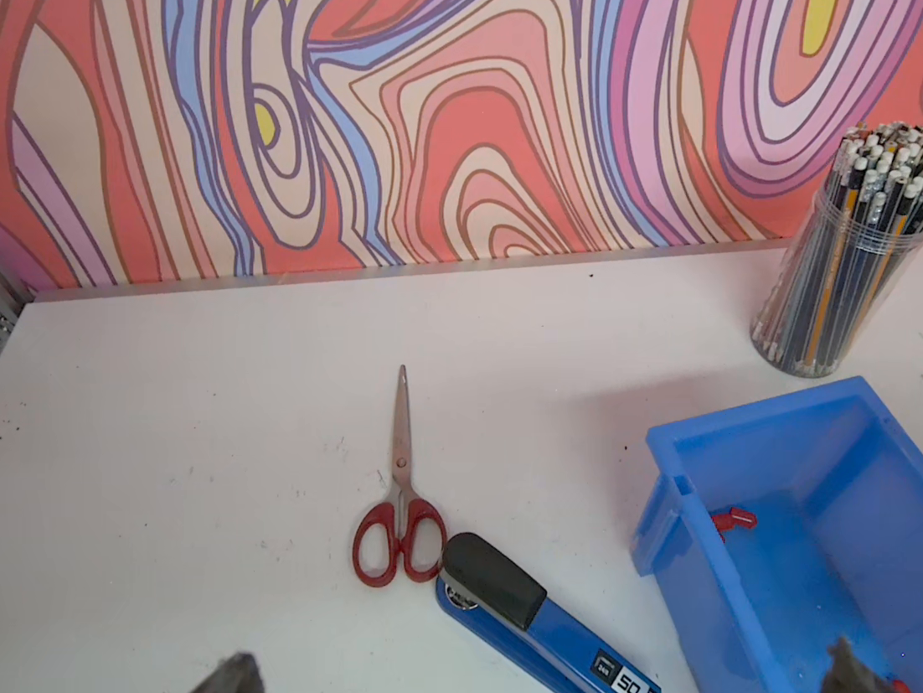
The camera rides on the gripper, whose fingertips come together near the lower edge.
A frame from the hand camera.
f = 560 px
Prompt: Is the gap between the fingertips and the blue stapler @ (554, 649) smaller than 0.5 m? True or false?
Response: True.

